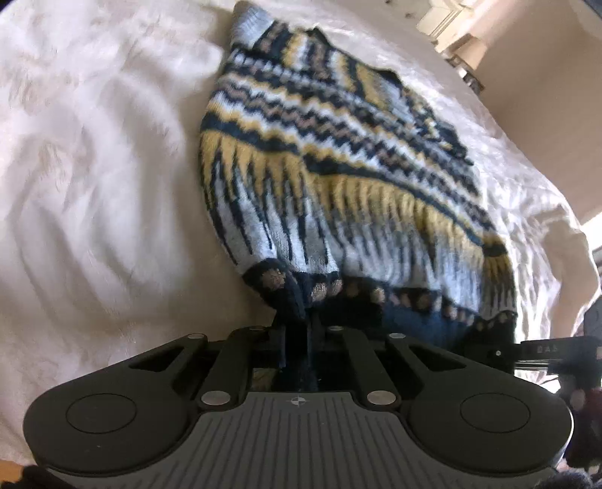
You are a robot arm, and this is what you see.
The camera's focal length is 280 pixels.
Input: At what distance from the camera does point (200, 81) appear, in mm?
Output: about 195 mm
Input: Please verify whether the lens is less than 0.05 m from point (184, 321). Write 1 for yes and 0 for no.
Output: 0
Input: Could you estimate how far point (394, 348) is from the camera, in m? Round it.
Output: about 0.08 m
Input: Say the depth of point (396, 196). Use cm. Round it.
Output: about 22 cm
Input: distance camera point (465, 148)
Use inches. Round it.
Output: about 16 in
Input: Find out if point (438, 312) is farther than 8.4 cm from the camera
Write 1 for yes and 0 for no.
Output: 1
